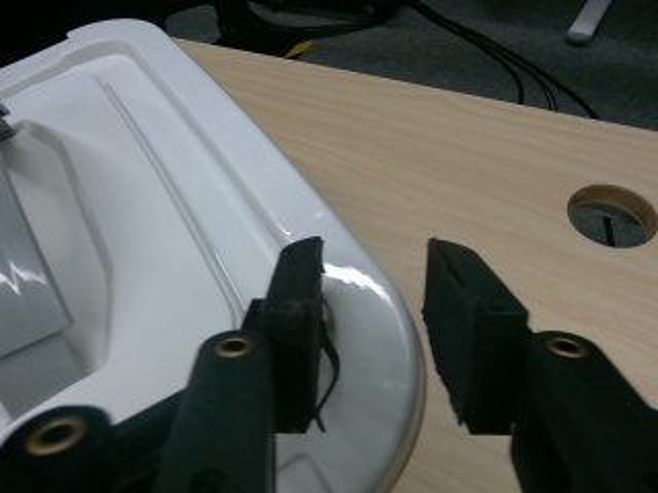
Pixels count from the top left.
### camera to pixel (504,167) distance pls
Depth: 30.2 cm.

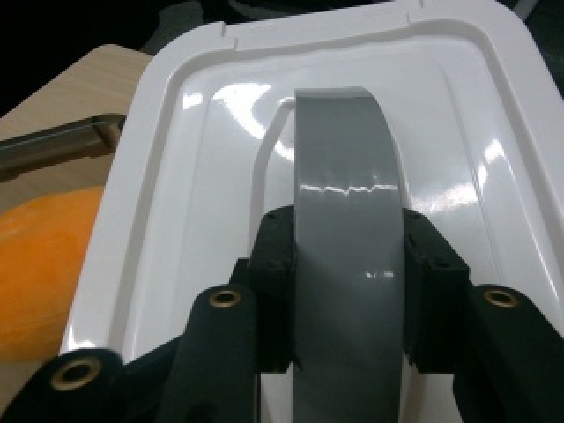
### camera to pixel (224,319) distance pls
Depth: 6.3 cm.

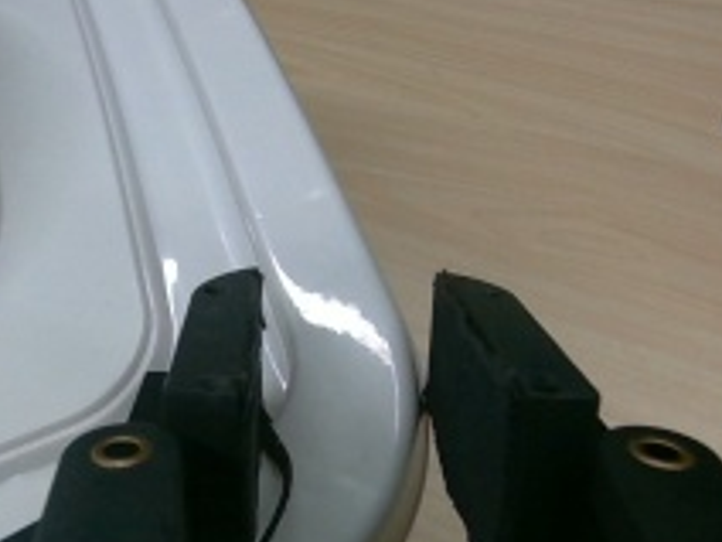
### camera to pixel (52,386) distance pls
Depth: 11.4 cm.

